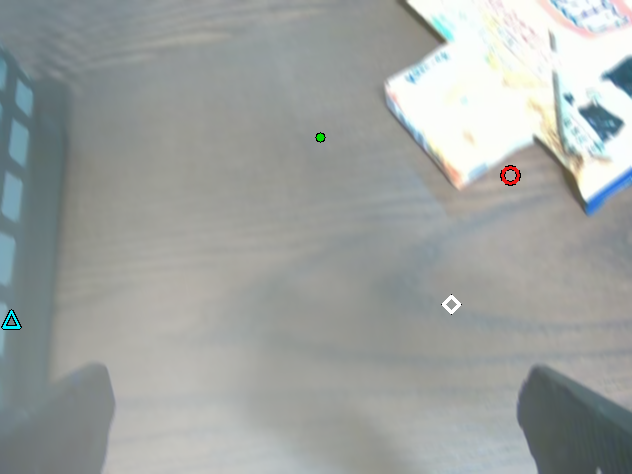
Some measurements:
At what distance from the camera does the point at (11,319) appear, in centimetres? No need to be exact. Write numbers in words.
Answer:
Twenty-two centimetres
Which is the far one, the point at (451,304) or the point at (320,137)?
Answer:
The point at (320,137)
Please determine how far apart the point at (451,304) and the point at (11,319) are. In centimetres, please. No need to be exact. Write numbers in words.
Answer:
Twenty-three centimetres
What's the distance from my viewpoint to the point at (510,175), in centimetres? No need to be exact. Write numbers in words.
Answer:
Twenty-four centimetres
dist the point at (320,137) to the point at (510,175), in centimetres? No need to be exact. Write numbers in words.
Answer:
Eleven centimetres
